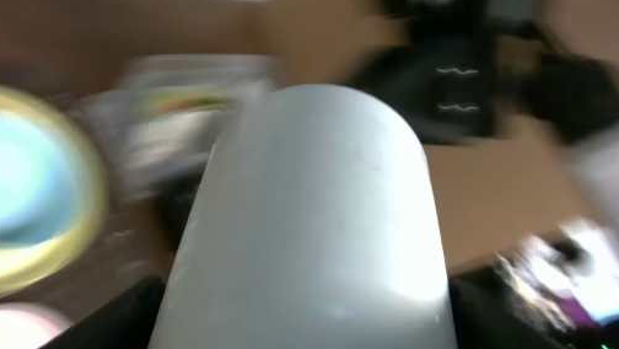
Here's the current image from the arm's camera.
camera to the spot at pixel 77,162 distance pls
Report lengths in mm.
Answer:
419 mm
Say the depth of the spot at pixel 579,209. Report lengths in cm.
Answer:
81.1 cm
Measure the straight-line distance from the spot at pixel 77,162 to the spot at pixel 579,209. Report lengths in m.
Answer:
0.890 m
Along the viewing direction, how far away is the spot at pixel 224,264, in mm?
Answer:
75 mm
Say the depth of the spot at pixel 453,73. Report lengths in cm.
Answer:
23.5 cm
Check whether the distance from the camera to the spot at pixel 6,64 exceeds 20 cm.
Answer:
yes
